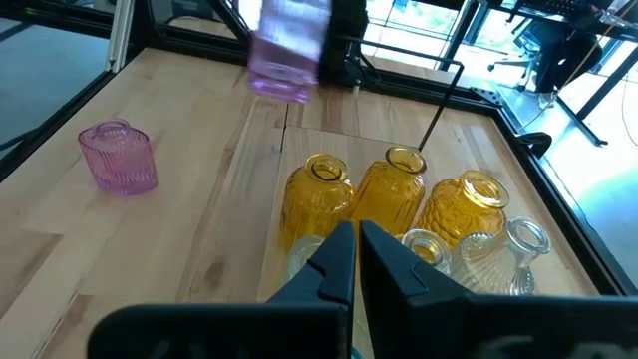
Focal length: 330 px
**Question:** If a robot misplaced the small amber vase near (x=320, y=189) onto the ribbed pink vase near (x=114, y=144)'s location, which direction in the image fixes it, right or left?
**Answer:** Right

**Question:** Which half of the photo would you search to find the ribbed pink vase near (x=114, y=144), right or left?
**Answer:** Left

